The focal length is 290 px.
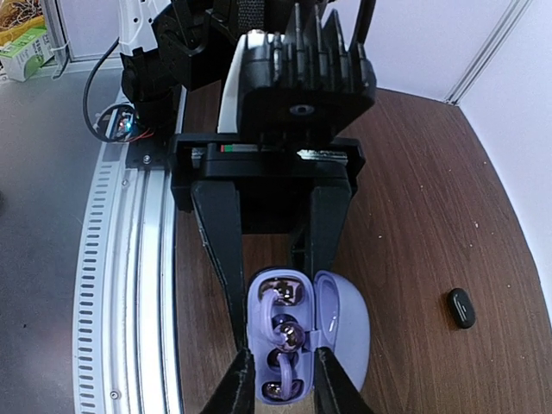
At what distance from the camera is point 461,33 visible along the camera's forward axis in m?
0.543

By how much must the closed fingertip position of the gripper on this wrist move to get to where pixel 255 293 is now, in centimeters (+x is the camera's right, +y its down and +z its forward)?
(-1.1, -2.0, 1.8)

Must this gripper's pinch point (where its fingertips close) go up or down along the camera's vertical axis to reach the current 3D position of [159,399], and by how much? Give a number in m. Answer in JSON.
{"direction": "down", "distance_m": 0.159}

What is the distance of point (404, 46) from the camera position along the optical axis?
22.87 inches

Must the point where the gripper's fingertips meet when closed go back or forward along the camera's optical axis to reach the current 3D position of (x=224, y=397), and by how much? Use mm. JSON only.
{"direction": "back", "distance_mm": 30}

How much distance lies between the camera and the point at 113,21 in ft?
1.449

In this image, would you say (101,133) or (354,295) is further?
(101,133)

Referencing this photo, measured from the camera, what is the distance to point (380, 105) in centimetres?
58.3

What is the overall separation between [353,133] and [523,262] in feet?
1.519

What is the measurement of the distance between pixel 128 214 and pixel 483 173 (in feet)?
2.326

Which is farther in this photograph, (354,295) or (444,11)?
(444,11)

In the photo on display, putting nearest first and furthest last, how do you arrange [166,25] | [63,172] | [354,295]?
[354,295] < [166,25] < [63,172]

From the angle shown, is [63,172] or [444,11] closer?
[63,172]

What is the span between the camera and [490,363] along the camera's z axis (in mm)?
341

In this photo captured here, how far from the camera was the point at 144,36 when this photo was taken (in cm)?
27.6

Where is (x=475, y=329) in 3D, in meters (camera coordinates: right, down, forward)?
(0.314, 0.199, 0.369)

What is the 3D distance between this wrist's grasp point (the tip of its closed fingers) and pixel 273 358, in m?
0.015

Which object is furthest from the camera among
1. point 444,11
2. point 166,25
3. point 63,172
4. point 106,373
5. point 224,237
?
point 444,11

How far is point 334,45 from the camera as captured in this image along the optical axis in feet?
0.198

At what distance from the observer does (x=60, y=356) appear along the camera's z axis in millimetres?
242

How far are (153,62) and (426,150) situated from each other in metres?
0.518

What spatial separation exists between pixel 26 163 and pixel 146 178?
22.7 centimetres

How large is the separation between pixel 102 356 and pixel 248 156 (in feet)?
0.975

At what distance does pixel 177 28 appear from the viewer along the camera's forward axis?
188 millimetres

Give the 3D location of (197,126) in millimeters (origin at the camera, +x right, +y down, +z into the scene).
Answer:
(-133, -127, 448)

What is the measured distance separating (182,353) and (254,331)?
0.236 meters

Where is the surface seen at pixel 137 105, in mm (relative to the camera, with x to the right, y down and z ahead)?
(-205, -143, 370)
